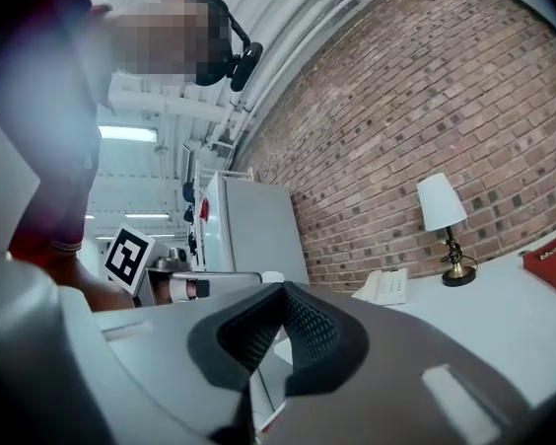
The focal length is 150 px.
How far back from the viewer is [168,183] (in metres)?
2.915

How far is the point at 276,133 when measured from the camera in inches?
54.32

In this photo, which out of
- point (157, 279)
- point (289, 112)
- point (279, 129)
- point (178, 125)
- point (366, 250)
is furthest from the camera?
point (178, 125)

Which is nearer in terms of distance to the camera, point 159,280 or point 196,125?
point 159,280

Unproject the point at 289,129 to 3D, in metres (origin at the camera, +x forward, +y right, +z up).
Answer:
(1.209, 0.098, 0.848)

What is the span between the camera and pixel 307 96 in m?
0.992

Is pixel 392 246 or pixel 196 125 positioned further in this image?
pixel 196 125

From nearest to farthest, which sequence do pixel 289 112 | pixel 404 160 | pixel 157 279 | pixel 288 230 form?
pixel 157 279
pixel 404 160
pixel 288 230
pixel 289 112

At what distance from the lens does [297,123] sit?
1.118 meters

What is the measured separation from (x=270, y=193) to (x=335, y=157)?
499 mm

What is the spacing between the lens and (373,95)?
22.87 inches

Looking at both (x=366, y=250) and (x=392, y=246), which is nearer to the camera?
(x=392, y=246)

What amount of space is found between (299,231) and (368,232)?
55.3 centimetres

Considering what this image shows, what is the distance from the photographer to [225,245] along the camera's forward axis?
2.385 ft

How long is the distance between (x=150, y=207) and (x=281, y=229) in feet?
14.722

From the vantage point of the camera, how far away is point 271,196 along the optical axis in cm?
101.2

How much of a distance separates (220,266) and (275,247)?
343 millimetres

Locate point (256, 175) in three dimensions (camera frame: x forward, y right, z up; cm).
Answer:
(174.6, -26.2, 57.5)

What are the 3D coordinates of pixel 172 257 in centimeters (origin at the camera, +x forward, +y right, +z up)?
(18.3, -14.7, -5.0)

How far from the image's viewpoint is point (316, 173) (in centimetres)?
99.0

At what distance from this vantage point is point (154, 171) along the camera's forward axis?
2496 millimetres

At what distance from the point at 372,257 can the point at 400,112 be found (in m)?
0.770

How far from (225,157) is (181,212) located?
281.8 cm
